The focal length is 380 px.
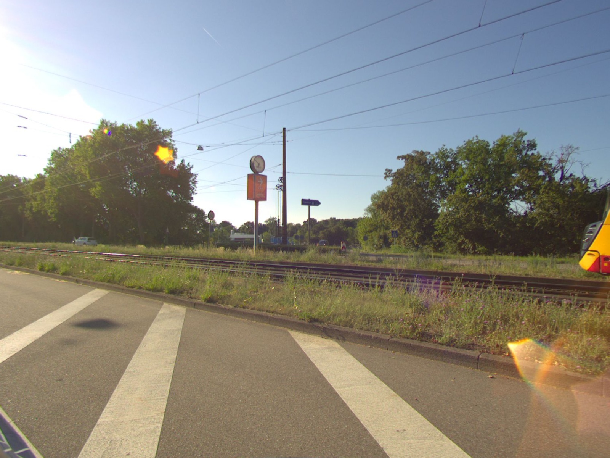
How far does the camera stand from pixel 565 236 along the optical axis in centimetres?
3026

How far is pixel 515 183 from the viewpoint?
38.1 meters

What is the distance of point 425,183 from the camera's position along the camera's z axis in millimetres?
43779

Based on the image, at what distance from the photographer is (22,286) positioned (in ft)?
31.4

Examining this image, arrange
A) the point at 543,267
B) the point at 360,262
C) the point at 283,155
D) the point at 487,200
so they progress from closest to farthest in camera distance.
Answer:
the point at 543,267
the point at 360,262
the point at 487,200
the point at 283,155

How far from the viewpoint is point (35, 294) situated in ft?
27.2

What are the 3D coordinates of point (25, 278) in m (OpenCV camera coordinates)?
(-8.68, 1.48, 11.52)

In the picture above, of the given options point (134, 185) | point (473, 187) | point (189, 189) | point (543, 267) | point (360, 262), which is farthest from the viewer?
point (134, 185)

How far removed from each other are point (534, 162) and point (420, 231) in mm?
12509

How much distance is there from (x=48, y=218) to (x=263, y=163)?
75606mm

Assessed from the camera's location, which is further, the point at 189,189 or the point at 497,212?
the point at 189,189

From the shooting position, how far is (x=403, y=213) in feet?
155

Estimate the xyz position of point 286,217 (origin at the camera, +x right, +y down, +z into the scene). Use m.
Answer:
(-1.83, -1.08, 36.94)

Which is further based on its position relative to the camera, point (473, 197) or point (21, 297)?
point (473, 197)

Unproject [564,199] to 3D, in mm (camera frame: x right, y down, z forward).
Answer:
(19737, -2201, 29668)

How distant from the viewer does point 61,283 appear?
10.1m

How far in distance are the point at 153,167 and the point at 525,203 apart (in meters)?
46.0

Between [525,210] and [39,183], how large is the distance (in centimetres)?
7702

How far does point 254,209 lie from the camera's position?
65.7 feet

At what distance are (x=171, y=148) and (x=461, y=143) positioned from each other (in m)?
43.0

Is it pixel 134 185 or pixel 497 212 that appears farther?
pixel 134 185

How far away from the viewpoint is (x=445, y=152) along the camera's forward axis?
4172 centimetres

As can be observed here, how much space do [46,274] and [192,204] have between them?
5157cm
